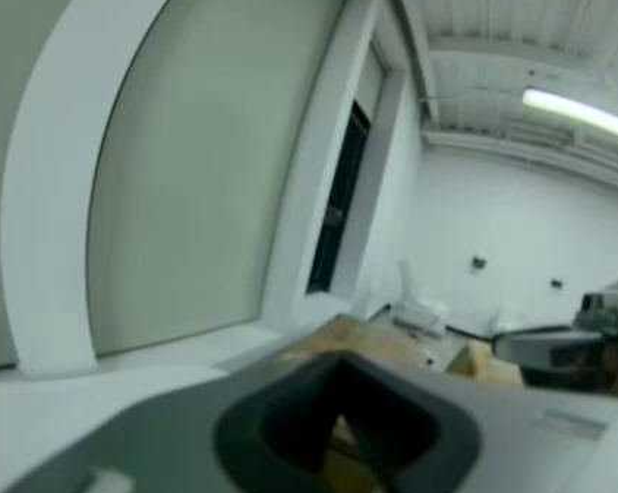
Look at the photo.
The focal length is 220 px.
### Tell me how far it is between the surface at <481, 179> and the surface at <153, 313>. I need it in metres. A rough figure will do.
~3.4 m

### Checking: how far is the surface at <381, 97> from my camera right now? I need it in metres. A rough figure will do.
~1.6 m

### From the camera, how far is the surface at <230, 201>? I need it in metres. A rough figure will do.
~0.9 m

